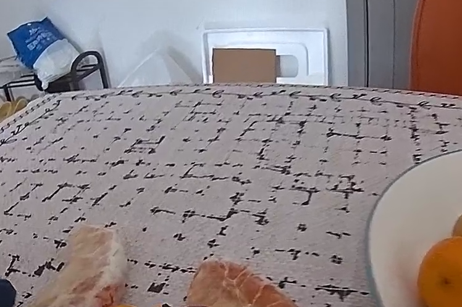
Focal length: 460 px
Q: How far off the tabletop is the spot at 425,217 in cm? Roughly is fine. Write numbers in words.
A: two centimetres
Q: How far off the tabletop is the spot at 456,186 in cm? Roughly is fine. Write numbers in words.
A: three centimetres
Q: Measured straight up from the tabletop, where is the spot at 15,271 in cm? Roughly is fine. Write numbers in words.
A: zero centimetres
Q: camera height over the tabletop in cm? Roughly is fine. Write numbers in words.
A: fifteen centimetres
